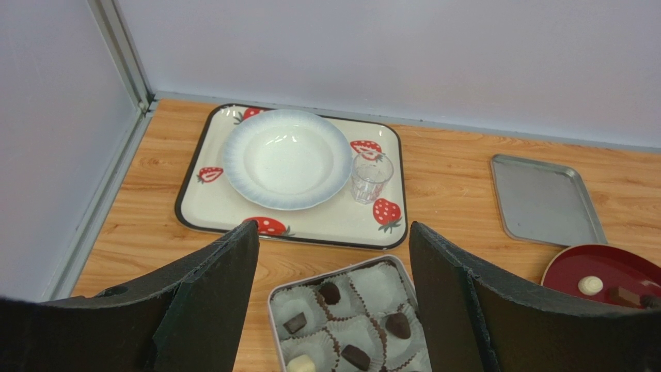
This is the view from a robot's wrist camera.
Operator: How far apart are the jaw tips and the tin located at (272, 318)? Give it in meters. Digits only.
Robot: 0.292
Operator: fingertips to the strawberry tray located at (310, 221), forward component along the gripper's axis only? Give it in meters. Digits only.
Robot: 0.217
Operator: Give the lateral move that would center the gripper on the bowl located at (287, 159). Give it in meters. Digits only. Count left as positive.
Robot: +0.083
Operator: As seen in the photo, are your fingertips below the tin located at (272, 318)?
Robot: no
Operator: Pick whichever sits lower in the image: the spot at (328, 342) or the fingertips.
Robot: the spot at (328, 342)
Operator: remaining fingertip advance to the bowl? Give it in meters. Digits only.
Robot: 0.323
